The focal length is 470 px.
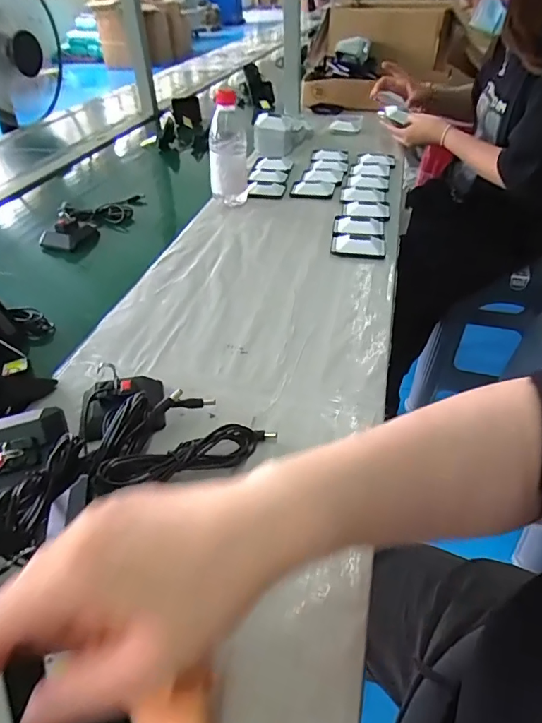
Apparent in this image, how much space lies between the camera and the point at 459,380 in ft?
4.454

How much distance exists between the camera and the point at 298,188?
0.902 meters

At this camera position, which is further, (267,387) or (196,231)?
(196,231)

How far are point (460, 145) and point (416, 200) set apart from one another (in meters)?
0.173

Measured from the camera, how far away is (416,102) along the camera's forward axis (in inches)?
46.11

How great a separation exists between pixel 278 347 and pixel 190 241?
319mm

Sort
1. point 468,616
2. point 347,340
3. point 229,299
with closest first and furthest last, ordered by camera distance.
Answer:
point 468,616
point 347,340
point 229,299

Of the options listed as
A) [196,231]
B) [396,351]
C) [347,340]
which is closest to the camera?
[347,340]

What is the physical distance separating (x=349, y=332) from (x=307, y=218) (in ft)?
1.063

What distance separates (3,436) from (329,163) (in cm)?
85.2

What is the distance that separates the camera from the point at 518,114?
3.242 ft

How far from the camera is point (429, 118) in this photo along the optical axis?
105.2cm

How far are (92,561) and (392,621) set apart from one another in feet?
1.436

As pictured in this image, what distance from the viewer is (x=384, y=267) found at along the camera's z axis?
671 mm

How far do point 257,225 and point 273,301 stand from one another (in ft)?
0.771

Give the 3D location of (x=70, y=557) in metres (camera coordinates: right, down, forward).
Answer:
(-0.076, 0.074, 0.173)

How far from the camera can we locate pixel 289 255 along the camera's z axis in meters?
0.693

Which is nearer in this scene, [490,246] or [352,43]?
[490,246]

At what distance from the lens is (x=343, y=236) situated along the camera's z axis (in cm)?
72.0

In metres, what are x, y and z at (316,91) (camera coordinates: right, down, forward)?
(0.131, -0.778, 1.374)

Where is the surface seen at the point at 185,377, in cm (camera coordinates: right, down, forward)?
(-8.9, 1.7, 48.6)

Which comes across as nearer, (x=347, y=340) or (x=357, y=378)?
(x=357, y=378)

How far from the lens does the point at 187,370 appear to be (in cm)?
49.9
